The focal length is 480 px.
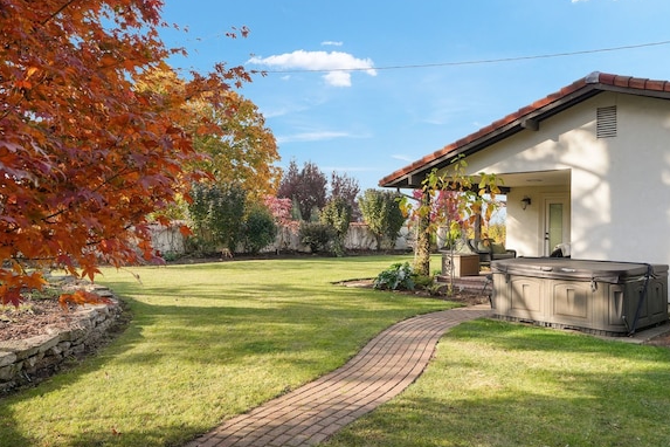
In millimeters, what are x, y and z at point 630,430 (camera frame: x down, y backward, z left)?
(1547, -3650, -2218)

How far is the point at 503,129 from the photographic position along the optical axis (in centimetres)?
1004

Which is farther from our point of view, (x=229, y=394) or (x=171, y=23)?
(x=171, y=23)

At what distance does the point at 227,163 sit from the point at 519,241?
1481 centimetres

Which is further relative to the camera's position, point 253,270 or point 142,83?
point 253,270

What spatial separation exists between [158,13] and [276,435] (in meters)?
3.86

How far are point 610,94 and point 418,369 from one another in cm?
687

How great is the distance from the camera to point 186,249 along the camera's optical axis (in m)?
21.1

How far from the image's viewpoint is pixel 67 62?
247 centimetres

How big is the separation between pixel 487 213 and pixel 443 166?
2545 millimetres

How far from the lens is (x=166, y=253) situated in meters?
19.8

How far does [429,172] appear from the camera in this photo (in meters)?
11.9

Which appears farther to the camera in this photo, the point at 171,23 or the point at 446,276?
the point at 446,276

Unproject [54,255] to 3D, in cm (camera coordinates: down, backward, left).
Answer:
(16, -237, 139)

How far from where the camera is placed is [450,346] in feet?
19.8

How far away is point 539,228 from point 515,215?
82 centimetres

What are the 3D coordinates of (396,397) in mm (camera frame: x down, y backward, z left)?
(1548, -4313, -553)

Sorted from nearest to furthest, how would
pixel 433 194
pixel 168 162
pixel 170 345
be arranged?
pixel 168 162 < pixel 170 345 < pixel 433 194

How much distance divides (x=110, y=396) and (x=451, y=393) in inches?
120

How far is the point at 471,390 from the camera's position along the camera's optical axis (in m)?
4.49

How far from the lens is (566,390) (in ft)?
14.9

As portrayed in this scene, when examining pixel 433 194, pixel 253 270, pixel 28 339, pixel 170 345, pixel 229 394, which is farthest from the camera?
pixel 253 270

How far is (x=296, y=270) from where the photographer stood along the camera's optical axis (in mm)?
15753
